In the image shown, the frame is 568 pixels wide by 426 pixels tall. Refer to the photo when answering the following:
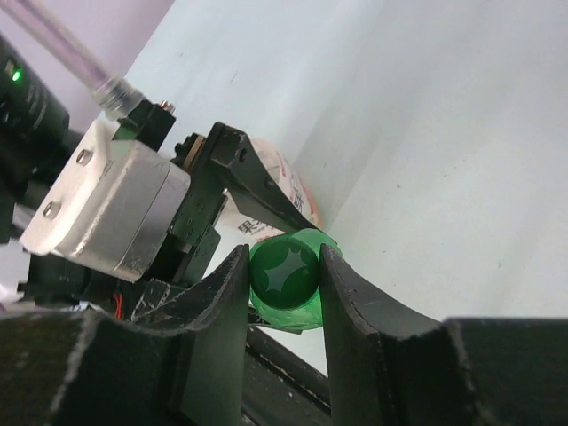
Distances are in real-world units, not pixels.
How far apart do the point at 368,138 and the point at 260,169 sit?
0.317 metres

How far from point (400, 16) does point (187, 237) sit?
0.509 m

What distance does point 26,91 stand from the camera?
0.149 meters

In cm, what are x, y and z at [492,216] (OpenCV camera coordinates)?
(23.7, 0.2, 40.0)

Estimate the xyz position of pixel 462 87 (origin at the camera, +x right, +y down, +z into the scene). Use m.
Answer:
(0.232, -0.170, 0.457)

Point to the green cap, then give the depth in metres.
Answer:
(286, 275), 0.138 metres

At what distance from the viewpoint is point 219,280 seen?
10.3 cm

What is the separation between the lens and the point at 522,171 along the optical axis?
1.323ft

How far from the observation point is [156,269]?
0.613 ft

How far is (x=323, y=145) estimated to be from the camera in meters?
0.499

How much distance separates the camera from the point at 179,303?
0.285 ft

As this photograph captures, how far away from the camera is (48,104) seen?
0.531 feet

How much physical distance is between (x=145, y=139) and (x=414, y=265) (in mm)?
368

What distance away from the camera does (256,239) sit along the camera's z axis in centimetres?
37.2

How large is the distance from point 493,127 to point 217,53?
46.6 centimetres

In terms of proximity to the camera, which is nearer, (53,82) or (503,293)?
(503,293)

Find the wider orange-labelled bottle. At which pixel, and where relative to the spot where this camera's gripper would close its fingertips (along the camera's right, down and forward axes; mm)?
[296, 193], offset (10, -39, 194)

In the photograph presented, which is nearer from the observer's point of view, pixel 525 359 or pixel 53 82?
pixel 525 359

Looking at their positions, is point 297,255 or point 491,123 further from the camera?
point 491,123
